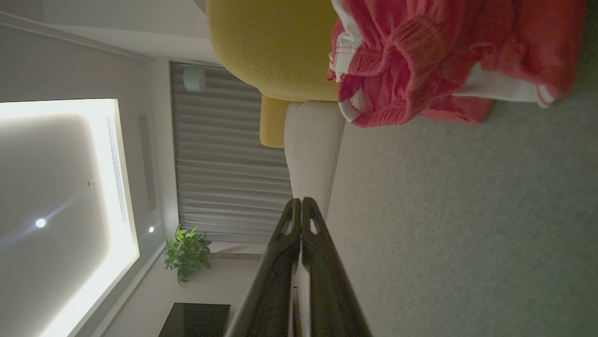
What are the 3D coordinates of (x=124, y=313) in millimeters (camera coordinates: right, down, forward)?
(-2272, 1648, 2897)

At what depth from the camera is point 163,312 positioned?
9.701ft

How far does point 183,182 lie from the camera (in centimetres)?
400.6

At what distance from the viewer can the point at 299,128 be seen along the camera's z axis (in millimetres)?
1183

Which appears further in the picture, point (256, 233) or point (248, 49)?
point (256, 233)

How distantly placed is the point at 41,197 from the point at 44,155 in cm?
38.7

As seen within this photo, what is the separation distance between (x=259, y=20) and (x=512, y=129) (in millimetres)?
489

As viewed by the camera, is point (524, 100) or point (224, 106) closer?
point (524, 100)

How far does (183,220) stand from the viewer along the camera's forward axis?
424.6 centimetres

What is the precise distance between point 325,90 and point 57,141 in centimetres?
285.2

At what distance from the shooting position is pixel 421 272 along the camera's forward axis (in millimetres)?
177

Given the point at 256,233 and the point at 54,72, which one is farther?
the point at 256,233

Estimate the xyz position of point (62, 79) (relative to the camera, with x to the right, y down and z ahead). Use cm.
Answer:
(-219.8, -99.6, 202.1)

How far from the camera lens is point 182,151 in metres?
3.829

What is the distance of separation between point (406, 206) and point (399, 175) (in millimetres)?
30

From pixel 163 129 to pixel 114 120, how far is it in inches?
35.95

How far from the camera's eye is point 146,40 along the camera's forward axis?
73.95 inches

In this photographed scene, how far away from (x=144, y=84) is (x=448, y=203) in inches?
166.02

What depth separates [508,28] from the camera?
10.1 cm

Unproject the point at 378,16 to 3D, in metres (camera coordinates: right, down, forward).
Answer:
(0.048, -0.103, 0.137)

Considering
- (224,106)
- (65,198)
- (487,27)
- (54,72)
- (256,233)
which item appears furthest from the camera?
(256,233)

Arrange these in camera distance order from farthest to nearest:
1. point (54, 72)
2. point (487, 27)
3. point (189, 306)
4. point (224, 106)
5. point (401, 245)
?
point (224, 106) → point (189, 306) → point (54, 72) → point (401, 245) → point (487, 27)

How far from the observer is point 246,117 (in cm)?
372.5
